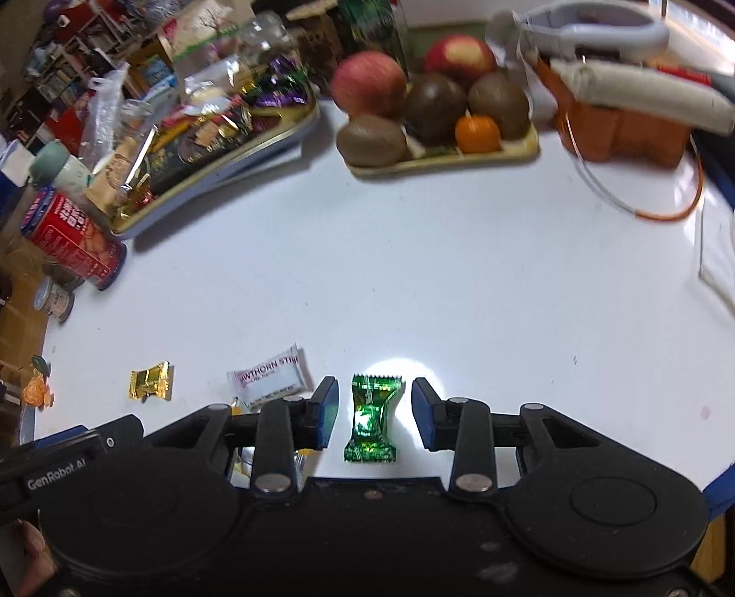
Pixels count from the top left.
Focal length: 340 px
Tell which is farther away: pixel (539,371) or pixel (258,236). Answer: Pixel (258,236).
Tell which is farther away: pixel (480,336) or pixel (454,56). Answer: Pixel (454,56).
Work out how far pixel (597,156) is from pixel (492,108). (in meters) Answer: 0.111 m.
Can you tell how far pixel (378,355) is from the camera? (in meters) Answer: 0.236 m.
What's the range from the camera to pixel (597,156)? (in meters) Answer: 0.252 m.
What distance separates pixel (492,108) from the camera? (in meters) Answer: 0.262 m.
What distance is there between pixel (378,355) and pixel (480,336)? (in meters) Answer: 0.071 m.
